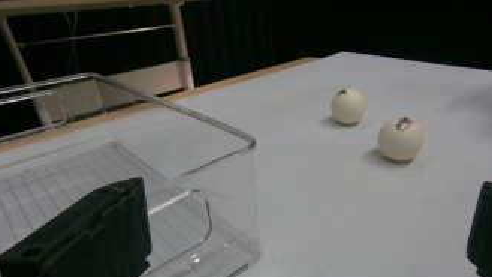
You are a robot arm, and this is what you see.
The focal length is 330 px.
[request] How far does the white ball at <349, 101> lie from the point of view of this shot?
[reply] Roughly 361 mm
[request] Please check if the white ball at <349, 101>'s width goes beyond 60 mm.
[reply] No
